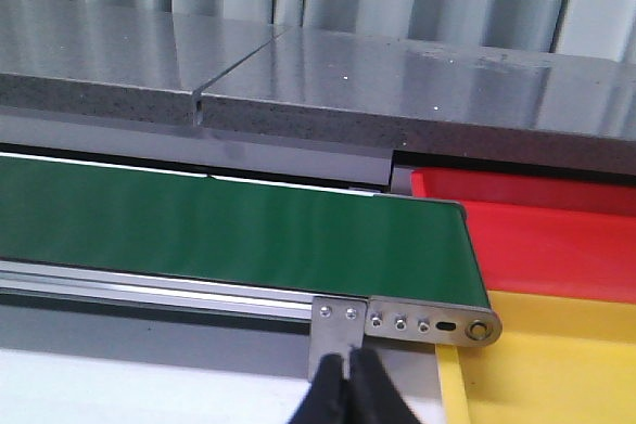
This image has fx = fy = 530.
Input: What's the approach distance from the fingertips to the yellow tray at (570, 414) in cm? Round it.
Output: Approximately 19 centimeters.
Input: what in-plane offset gets the end effector aligned with the yellow tray at (570, 414) in the wrist cam view
(in cm) Round it.
Output: Correction is 14 centimeters to the right and 15 centimeters down.
